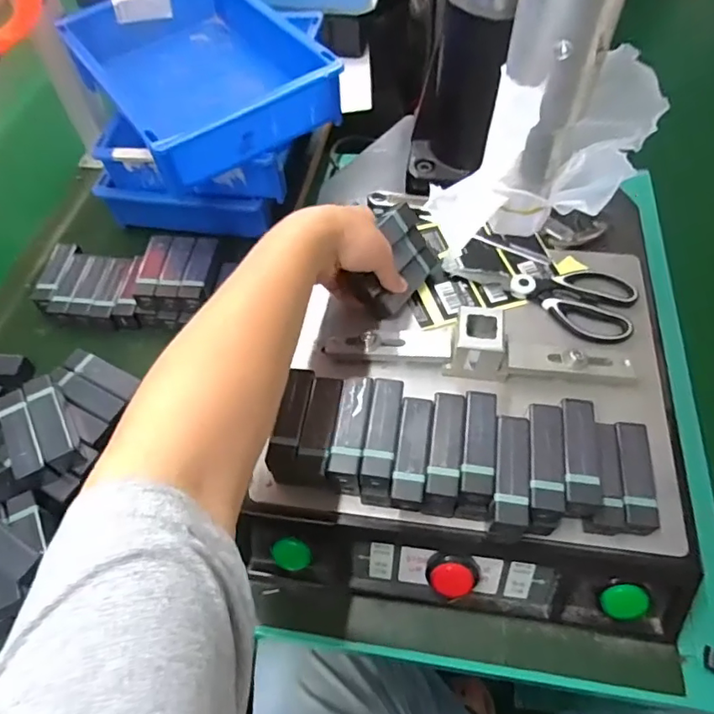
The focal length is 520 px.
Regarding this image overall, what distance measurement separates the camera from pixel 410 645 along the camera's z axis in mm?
444

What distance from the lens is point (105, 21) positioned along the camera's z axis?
2.171ft

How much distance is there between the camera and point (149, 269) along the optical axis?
0.591 metres

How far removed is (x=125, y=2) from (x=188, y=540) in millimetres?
687

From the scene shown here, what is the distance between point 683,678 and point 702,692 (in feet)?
0.054

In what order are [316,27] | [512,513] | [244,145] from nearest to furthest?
[512,513] < [244,145] < [316,27]

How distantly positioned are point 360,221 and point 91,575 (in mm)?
335

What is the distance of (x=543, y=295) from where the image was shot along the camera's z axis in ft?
1.820

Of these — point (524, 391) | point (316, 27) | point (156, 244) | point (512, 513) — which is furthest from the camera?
point (316, 27)

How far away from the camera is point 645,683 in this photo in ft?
1.392

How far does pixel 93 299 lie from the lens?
1.969ft

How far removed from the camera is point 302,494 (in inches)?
17.61

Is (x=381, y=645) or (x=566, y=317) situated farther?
(x=566, y=317)

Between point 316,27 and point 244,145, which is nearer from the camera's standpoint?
point 244,145

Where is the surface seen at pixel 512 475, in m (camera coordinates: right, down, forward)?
(0.119, 0.092, 0.395)

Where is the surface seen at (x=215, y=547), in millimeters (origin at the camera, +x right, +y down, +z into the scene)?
(-68, 93, 244)

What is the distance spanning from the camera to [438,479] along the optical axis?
39.5 cm

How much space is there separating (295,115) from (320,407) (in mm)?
314

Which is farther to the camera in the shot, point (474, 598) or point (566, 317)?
point (566, 317)

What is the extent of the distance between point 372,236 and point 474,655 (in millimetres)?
377

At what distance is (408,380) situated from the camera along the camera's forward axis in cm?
50.5

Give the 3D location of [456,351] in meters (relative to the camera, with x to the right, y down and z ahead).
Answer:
(0.091, -0.003, 0.481)

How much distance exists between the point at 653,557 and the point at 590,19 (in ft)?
1.214
